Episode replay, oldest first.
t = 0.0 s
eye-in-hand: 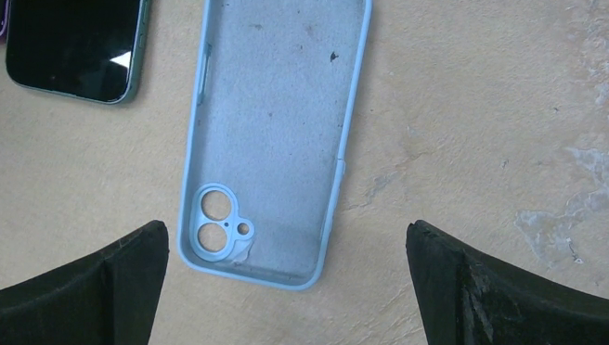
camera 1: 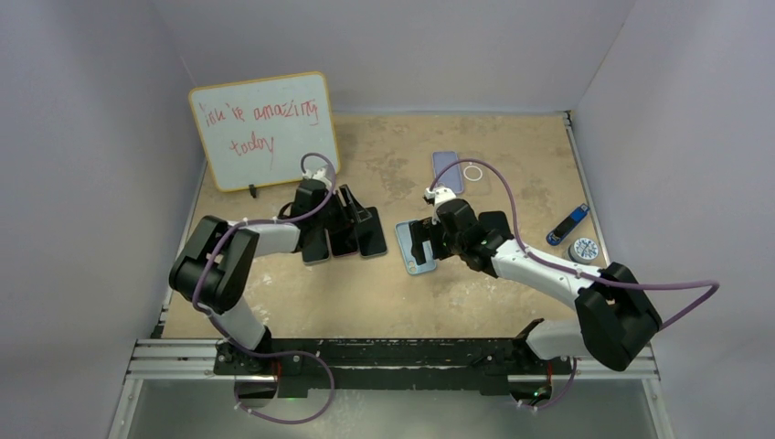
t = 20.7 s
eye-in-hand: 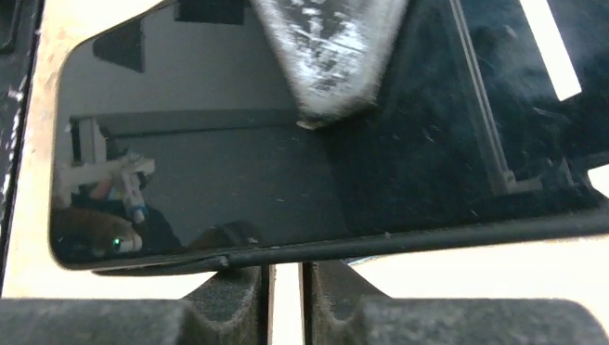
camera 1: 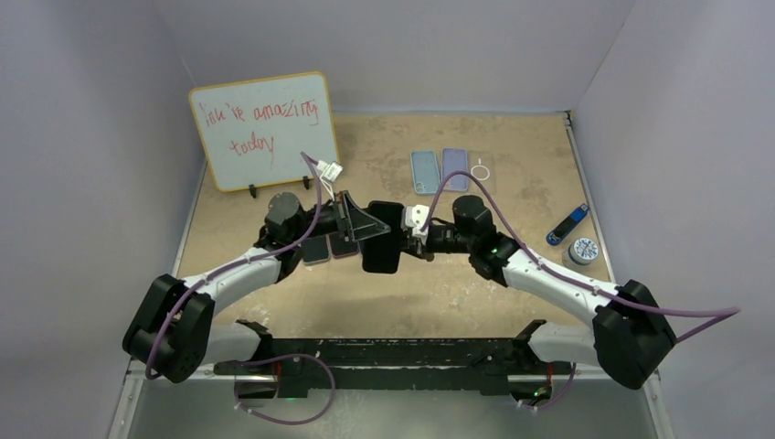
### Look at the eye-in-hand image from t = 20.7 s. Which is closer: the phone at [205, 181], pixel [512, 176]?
Pixel [512, 176]

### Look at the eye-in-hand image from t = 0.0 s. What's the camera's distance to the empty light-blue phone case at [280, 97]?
Around 0.197 meters

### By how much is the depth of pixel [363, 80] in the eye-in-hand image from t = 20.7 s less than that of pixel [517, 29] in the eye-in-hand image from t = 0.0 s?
0.109 meters

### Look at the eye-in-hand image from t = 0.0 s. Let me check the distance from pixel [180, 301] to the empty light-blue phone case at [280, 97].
Around 0.123 meters

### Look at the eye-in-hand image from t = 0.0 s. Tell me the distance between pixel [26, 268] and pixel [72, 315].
Around 0.187 meters

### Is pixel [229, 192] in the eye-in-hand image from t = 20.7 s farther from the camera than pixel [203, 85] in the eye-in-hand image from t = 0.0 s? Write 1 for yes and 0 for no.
0

